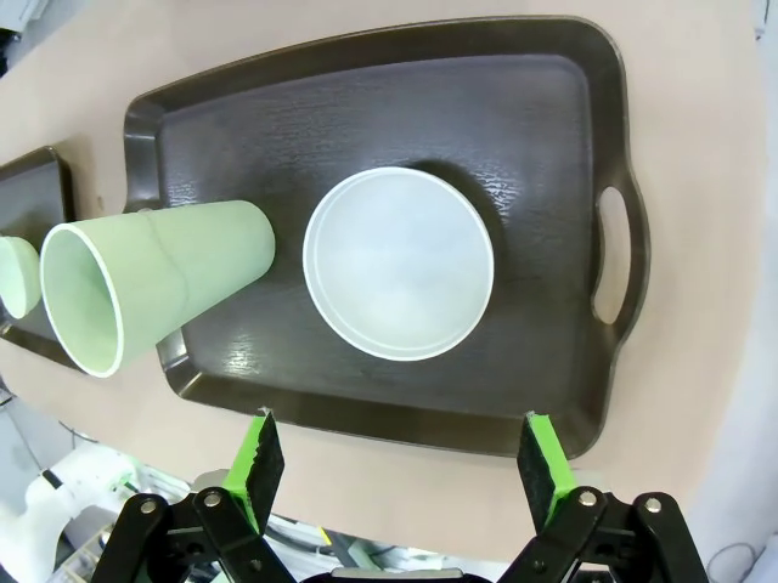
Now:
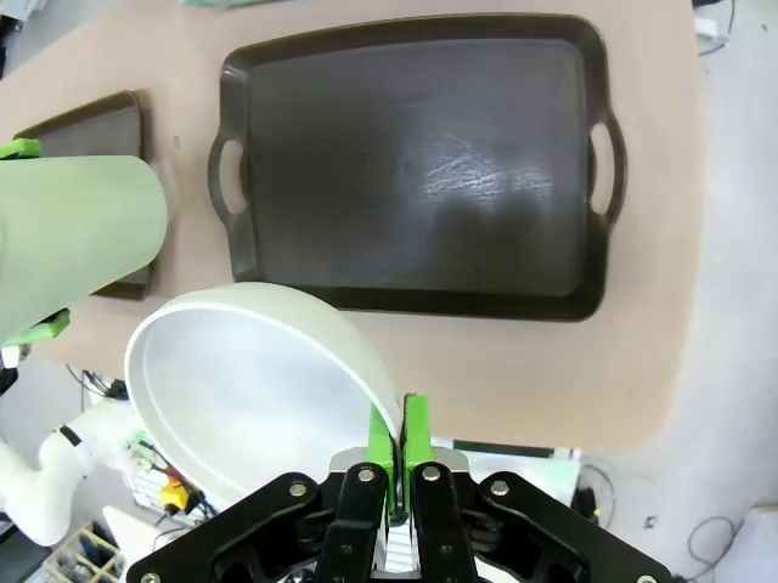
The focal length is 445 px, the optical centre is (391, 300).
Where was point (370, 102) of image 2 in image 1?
[290, 160]
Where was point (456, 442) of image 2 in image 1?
hidden
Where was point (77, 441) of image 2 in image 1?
[58, 484]
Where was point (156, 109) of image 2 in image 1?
[80, 165]
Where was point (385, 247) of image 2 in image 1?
[323, 347]
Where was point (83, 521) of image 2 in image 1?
[102, 523]
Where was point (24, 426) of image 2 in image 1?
[43, 431]
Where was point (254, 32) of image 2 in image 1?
[161, 69]
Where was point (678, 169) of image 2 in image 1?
[726, 250]
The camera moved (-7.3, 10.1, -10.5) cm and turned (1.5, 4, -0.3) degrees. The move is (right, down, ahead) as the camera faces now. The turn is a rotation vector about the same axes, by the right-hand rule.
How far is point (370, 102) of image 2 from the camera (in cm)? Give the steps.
Same point in image 1: (290, 160)
Lens distortion: too large to triangulate
Depth ~ 41.1 cm
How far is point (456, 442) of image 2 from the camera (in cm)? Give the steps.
Same point in image 1: hidden, so can't triangulate
Depth ~ 66.0 cm
